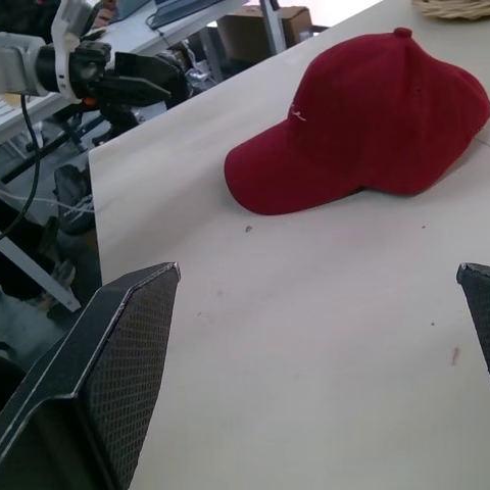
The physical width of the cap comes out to 0.186 meters.
